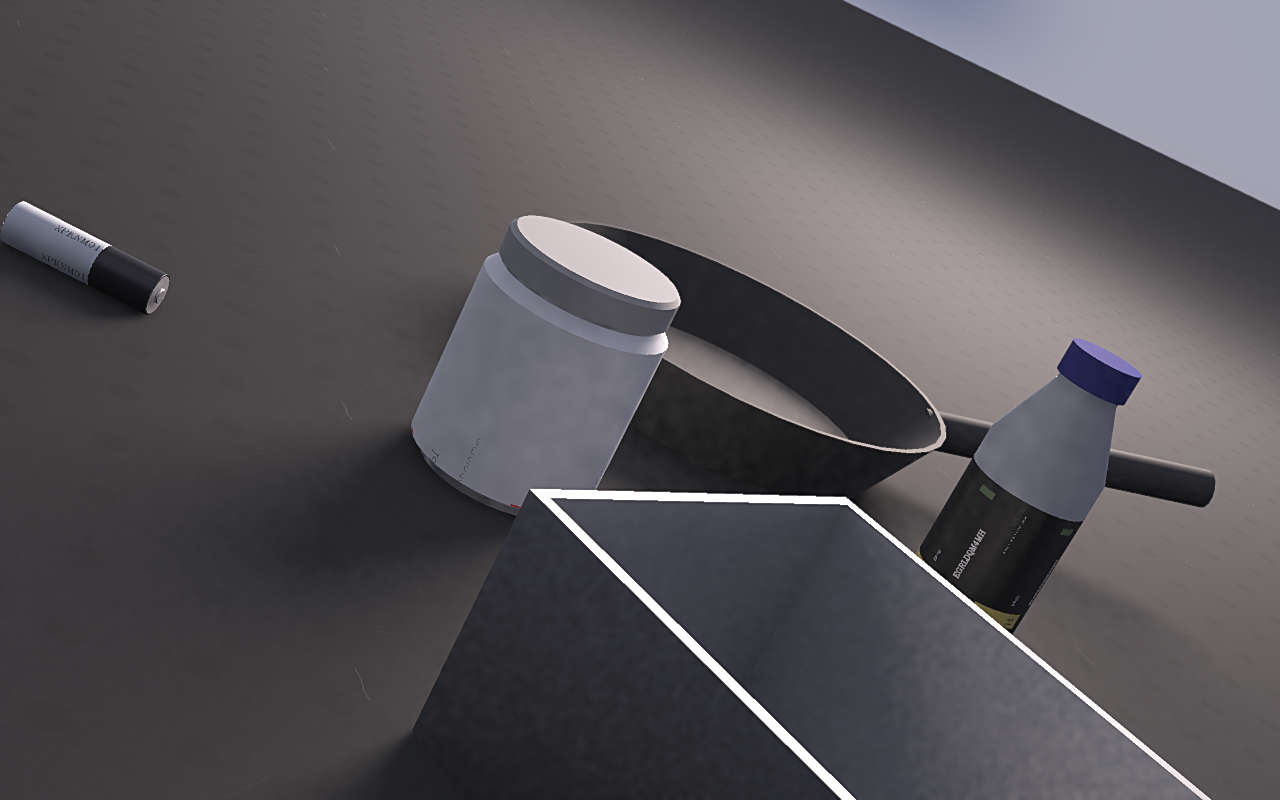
[request] How far does the camera sit from the battery at (84, 258)? (Unit: metres) Answer in JSON.
[reply] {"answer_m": 0.625}
[request] How far does the camera sit from pixel (464, 434)? (Unit: metres) Answer in JSON.
[reply] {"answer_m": 0.609}
[request] How far does the camera sit from the jar at (544, 364)? (Unit: metres) Answer in JSON.
[reply] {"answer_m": 0.593}
